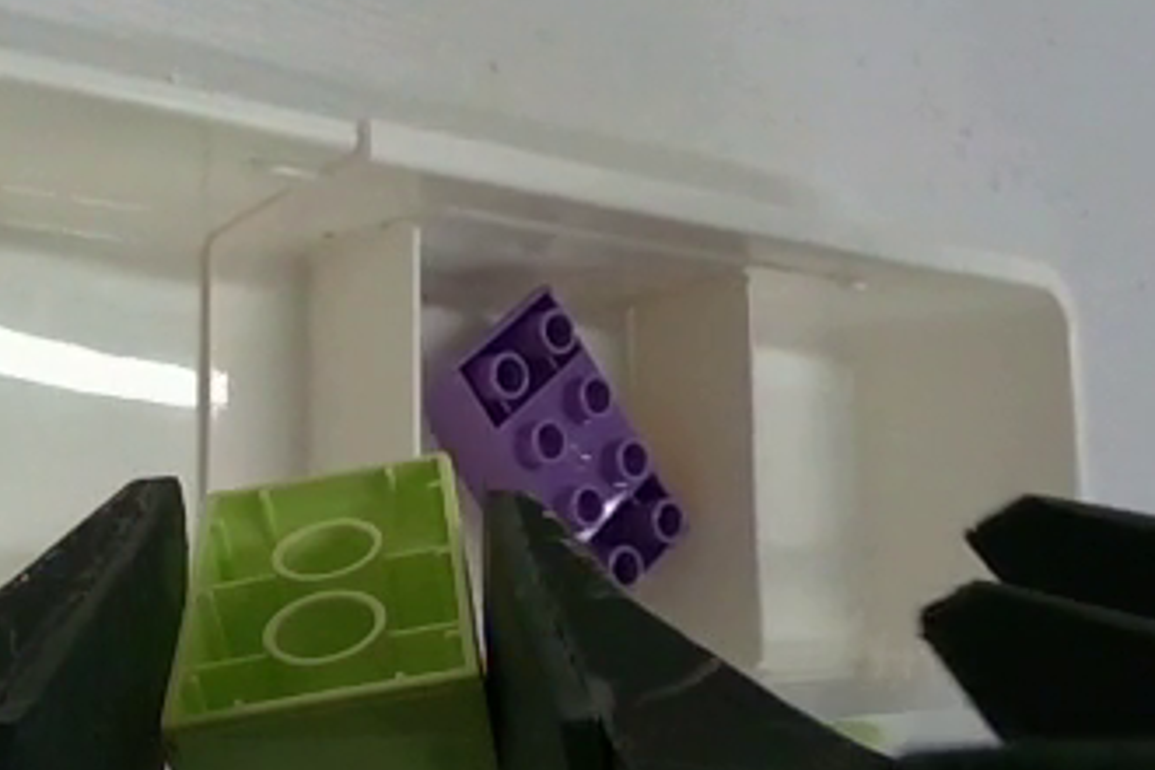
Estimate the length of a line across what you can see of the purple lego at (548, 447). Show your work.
Real size ~ 6.0 cm
Edge pixels: (479, 343), (636, 579)
Apparent size = sqrt((636 - 479)**2 + (579 - 343)**2) = 283 px
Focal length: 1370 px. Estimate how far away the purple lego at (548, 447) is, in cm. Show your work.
Distance = focal length * real size / apparent size = 1370 * 6.0 / 283 = 29.0 cm
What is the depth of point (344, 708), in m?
0.129
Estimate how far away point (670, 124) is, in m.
0.341
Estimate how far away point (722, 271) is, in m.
0.288
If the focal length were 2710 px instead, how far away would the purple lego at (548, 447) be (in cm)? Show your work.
Distance = focal length * real size / apparent size = 2710 * 6.0 / 283 = 57.5 cm
